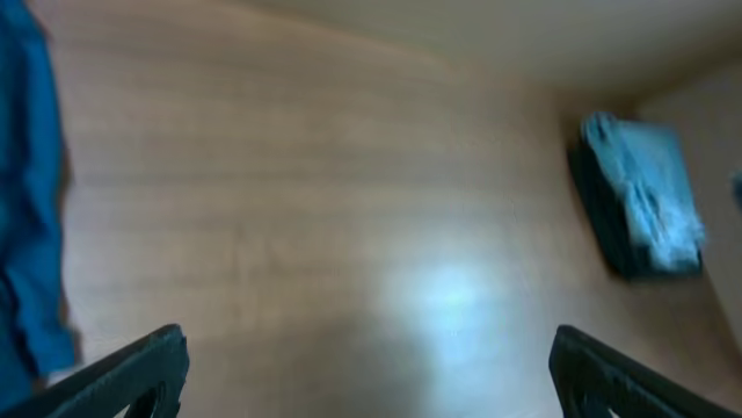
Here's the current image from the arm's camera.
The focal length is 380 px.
Q1. I want to know the distance between the gripper fingertips and the dark garment located at (37, 352). Answer in centimetres. Leave out the unit.
A1. 28.4

